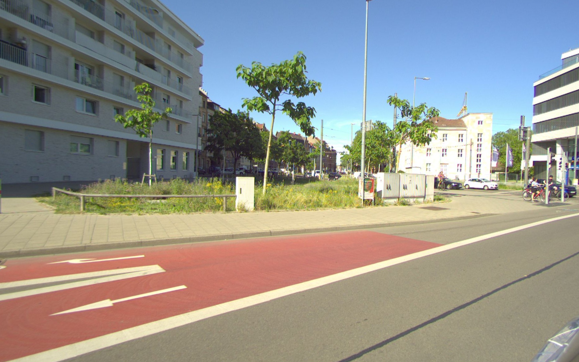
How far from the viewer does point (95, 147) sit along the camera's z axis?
91.8ft

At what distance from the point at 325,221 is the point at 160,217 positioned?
4675 millimetres

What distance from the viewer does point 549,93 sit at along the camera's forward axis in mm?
61385

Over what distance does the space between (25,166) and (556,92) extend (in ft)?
256

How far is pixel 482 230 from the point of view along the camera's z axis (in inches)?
353

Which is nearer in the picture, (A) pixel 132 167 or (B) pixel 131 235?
(B) pixel 131 235

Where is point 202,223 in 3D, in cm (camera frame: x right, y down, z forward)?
(-228, 108, 863)

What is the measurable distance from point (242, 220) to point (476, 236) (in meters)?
6.14

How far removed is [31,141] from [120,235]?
21.3 m

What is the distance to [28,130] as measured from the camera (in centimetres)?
2252

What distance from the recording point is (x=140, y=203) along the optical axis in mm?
11811

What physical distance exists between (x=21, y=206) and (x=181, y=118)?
98.9 ft

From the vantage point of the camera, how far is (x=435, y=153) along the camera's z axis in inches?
3118

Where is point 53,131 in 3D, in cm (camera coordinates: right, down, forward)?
(-1715, -349, 2415)

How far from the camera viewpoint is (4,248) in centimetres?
596

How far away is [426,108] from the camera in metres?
20.0

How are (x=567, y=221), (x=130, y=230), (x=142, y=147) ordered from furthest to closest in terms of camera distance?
(x=142, y=147), (x=567, y=221), (x=130, y=230)

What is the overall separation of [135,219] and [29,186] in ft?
47.8

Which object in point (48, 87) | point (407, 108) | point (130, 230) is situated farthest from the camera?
point (48, 87)

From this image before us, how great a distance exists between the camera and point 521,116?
28.1 metres

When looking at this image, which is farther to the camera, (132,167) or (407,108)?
(132,167)

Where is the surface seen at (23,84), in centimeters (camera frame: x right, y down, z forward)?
(-1709, -595, 2131)

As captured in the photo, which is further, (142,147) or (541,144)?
(541,144)
